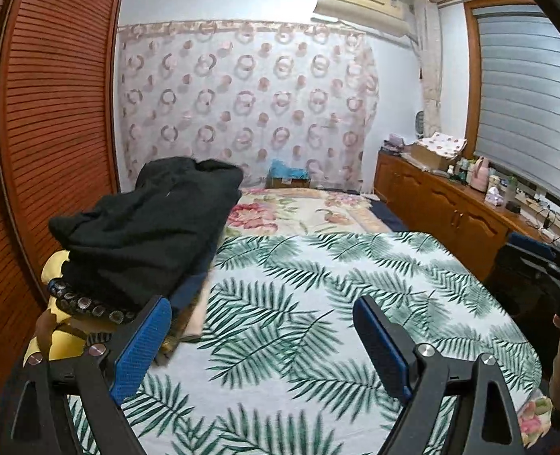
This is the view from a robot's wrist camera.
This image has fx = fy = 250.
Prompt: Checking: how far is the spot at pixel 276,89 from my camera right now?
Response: Estimated at 190.3 centimeters.

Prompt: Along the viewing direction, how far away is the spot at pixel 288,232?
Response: 112.2 centimeters, roughly.

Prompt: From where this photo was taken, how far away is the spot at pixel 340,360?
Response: Around 26.0 centimeters.

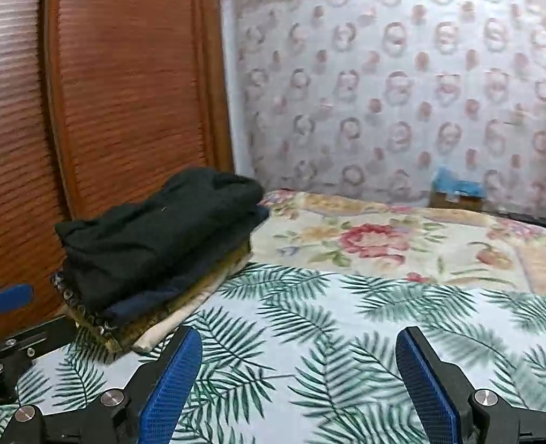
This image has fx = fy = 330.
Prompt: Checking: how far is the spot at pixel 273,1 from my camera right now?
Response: Estimated at 202.7 centimeters.

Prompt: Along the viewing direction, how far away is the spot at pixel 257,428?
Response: 23.6 centimeters, roughly.

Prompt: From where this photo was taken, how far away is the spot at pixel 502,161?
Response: Around 175.0 centimeters.

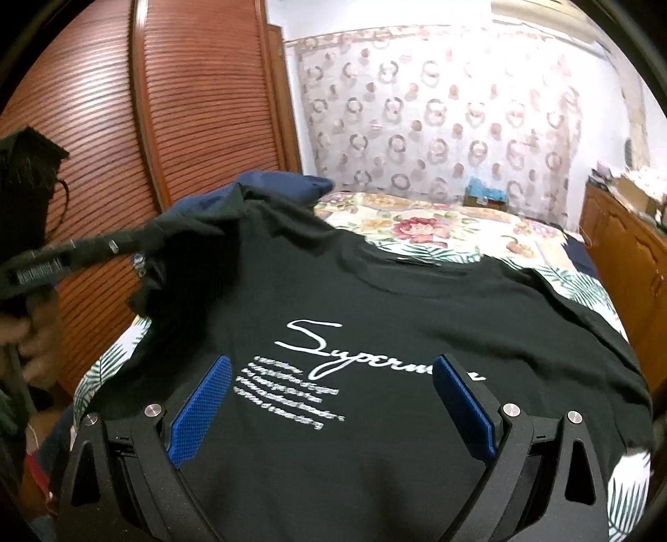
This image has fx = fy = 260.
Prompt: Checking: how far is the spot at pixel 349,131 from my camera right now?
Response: Estimated at 199.1 centimeters.

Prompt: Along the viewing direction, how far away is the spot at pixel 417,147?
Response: 183.6 centimeters, roughly.

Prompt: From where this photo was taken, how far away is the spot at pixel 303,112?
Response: Around 201.0 centimeters.

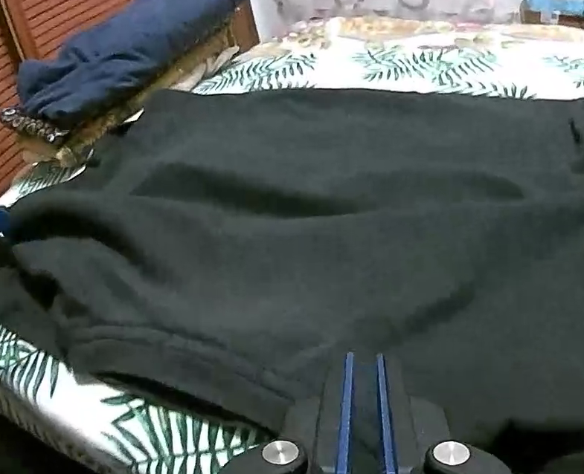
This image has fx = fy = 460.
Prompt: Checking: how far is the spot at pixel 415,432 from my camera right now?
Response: Estimated at 8.1 centimeters.

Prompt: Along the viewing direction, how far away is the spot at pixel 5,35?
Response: 89.1 centimeters, roughly.

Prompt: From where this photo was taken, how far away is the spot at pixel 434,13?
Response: Around 202.9 centimeters.

